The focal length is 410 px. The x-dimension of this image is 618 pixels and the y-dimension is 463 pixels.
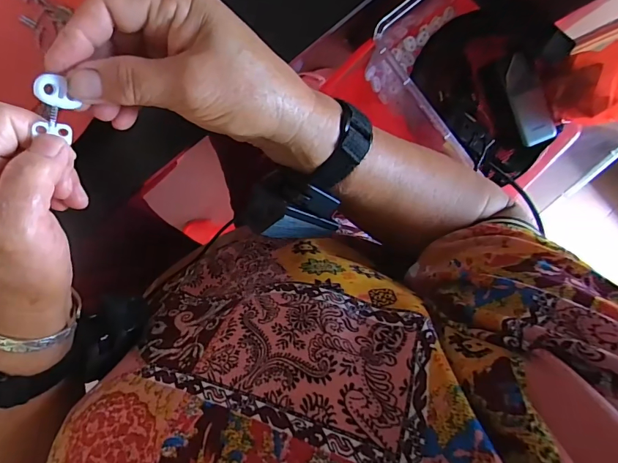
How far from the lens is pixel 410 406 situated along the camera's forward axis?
0.19 meters

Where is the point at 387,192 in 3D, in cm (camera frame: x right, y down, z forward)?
(5.2, -2.7, 28.5)

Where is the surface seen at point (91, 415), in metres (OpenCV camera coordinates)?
(-0.122, 0.102, 0.224)

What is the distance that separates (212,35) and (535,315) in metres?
0.21

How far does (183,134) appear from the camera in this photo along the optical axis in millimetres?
325

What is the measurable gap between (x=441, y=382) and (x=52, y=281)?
0.19 meters

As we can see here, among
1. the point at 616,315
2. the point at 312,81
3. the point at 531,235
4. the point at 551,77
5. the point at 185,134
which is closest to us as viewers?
the point at 616,315

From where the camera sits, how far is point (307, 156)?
9.66 inches

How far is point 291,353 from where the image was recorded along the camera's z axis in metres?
0.22

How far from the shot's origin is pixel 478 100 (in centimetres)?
62.6

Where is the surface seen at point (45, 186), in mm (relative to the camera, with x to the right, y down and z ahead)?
(-127, -22, 187)

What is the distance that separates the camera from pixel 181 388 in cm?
22.4

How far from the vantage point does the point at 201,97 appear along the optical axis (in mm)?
195

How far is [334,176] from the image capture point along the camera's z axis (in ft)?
0.87

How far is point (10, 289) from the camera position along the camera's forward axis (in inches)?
7.51

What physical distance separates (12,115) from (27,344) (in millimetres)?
121

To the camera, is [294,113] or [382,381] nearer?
[382,381]

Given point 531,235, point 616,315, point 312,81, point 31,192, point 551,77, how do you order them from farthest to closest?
point 312,81 → point 551,77 → point 531,235 → point 616,315 → point 31,192

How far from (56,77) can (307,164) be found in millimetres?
142

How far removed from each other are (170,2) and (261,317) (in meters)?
0.17

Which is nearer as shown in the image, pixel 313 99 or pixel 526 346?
pixel 526 346

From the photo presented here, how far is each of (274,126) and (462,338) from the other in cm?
14.8

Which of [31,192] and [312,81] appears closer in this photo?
[31,192]
